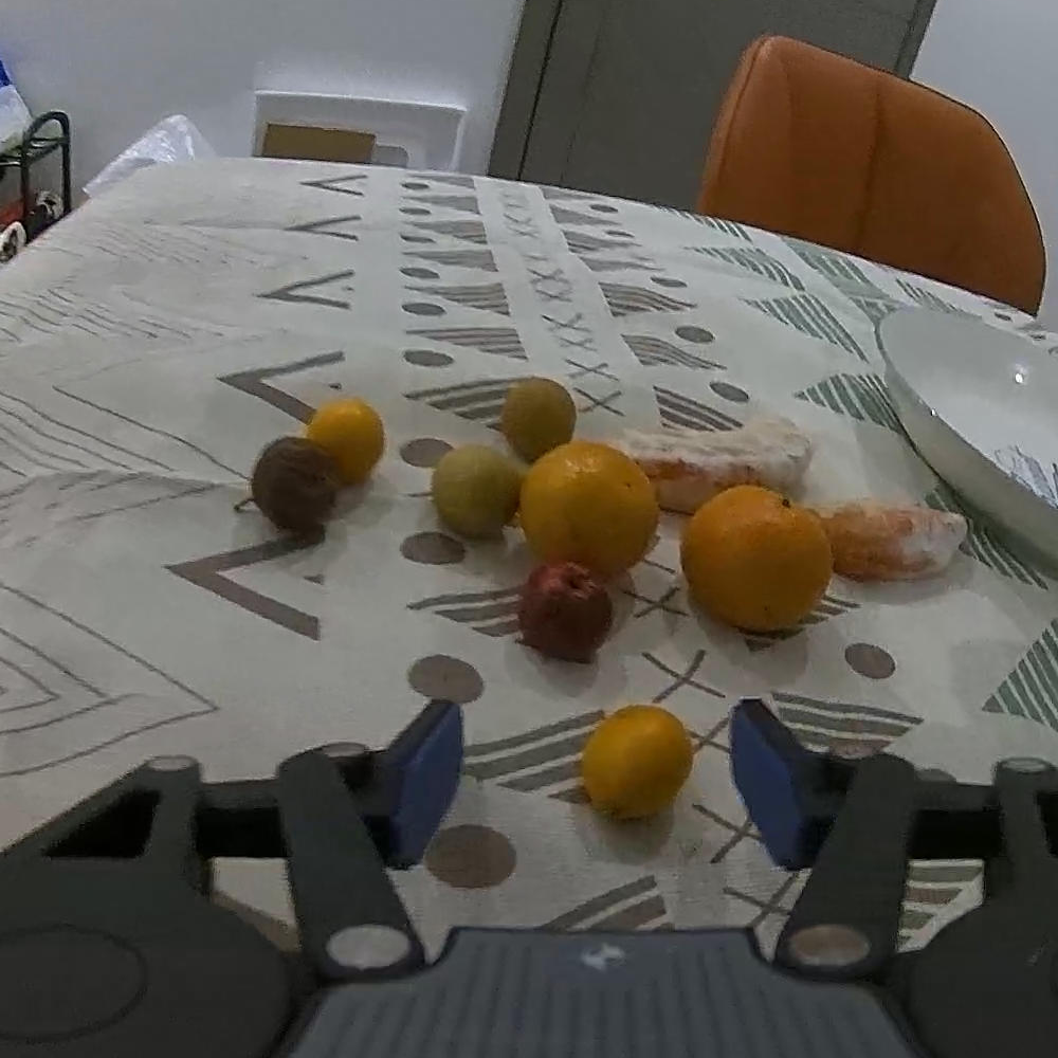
Which side of the photo is the small orange fruit at pixel (753, 555) on, left or right? -> Right.
Suppose a robot must pull the small orange fruit at pixel (753, 555), not push it, so it ends up further off-centre in the image. Which side of the small orange fruit at pixel (753, 555) should the gripper hold, left or right? -> Right.
